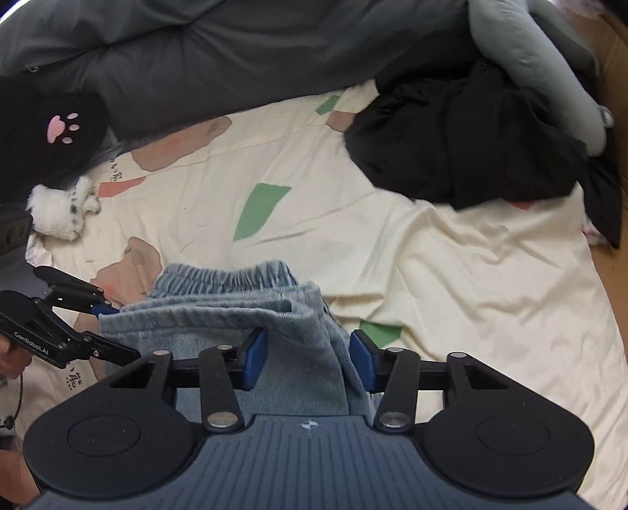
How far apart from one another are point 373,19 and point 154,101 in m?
0.38

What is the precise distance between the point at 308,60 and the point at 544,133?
33.1cm

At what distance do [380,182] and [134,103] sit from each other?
46.4cm

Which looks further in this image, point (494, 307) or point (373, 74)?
point (373, 74)

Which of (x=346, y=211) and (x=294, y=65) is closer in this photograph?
(x=346, y=211)

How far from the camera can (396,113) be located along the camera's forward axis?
302 mm

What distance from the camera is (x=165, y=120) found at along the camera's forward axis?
17.55 inches

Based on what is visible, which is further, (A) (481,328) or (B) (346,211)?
(B) (346,211)

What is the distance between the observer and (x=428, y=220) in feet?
0.84

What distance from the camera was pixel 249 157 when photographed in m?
0.36

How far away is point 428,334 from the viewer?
0.736ft

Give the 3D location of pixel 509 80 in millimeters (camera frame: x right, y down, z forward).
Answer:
(220, -210, 221)

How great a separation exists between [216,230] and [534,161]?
1.110ft

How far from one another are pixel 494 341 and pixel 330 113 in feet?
1.13

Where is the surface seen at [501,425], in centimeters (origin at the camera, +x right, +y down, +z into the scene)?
(4.1, 3.5, 4.7)

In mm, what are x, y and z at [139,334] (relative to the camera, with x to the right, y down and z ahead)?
(-134, 52, 191)

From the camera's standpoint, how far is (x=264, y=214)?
0.29m

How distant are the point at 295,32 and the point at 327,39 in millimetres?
49

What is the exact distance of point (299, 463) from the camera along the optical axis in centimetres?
4.3

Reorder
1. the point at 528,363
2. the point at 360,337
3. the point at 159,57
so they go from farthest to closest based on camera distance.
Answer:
the point at 159,57 → the point at 528,363 → the point at 360,337

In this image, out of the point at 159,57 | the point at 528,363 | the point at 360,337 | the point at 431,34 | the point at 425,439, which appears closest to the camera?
the point at 425,439

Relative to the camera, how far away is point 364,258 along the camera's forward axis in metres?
0.26

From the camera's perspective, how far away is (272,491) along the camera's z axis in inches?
1.44
